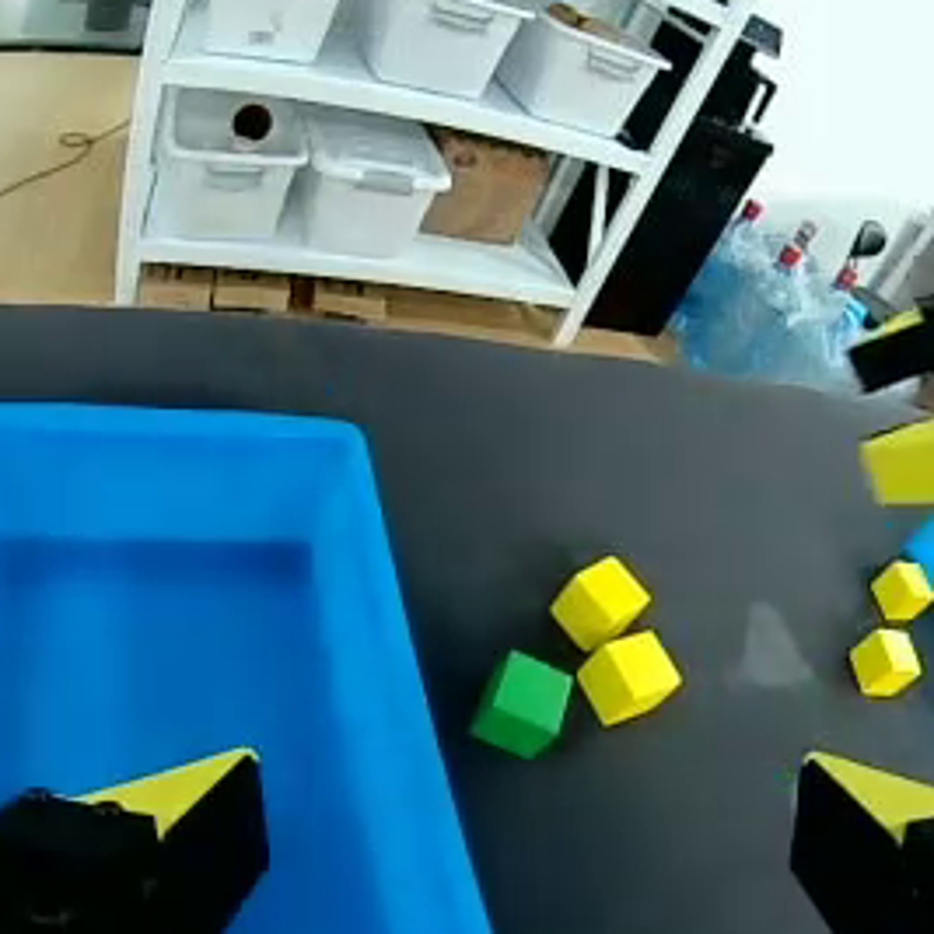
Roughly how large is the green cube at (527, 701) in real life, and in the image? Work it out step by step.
Real size ~ 3.8 cm
Edge pixels: (504, 747), (545, 666)
Size in the image = sqrt((545 - 504)**2 + (747 - 666)**2) = 91 px
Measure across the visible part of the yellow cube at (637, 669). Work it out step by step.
Real size ~ 4.2 cm
Edge pixels: (587, 699), (666, 654)
Size in the image = sqrt((666 - 587)**2 + (699 - 654)**2) = 91 px
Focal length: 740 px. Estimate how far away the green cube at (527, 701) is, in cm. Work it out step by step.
Distance = focal length * real size / size in the image = 740 * 3.8 / 91 = 30.9 cm
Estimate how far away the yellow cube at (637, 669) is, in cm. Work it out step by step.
Distance = focal length * real size / size in the image = 740 * 4.2 / 91 = 34.2 cm
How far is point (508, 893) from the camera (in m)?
0.257
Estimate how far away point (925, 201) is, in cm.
252.7
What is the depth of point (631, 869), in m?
0.283
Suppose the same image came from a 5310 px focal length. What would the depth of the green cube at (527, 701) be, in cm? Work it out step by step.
Distance = focal length * real size / size in the image = 5310 * 3.8 / 91 = 221.7 cm
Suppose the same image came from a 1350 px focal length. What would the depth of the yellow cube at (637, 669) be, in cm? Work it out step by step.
Distance = focal length * real size / size in the image = 1350 * 4.2 / 91 = 62.3 cm
